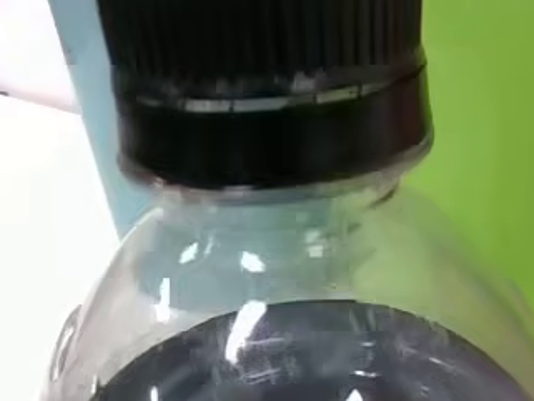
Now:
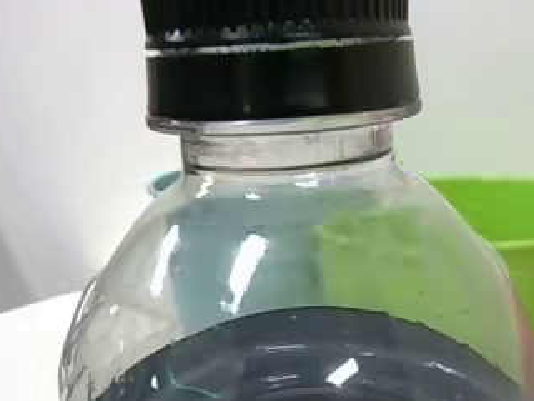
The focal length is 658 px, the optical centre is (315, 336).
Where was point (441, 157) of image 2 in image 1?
out of view
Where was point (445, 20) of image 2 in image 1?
out of view
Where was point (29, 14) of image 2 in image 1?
out of view
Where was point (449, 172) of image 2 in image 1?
out of view
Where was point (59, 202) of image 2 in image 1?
out of view
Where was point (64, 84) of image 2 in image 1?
out of view
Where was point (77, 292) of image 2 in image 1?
out of view
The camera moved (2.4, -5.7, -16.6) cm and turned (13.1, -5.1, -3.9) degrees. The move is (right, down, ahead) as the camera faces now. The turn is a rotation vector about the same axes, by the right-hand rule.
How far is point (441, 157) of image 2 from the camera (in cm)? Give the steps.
Match in image 1: out of view, so can't triangulate
Depth by eye ≈ 47.3 cm
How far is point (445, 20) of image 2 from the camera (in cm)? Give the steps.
Match in image 1: out of view, so can't triangulate
Depth by eye ≈ 43.8 cm
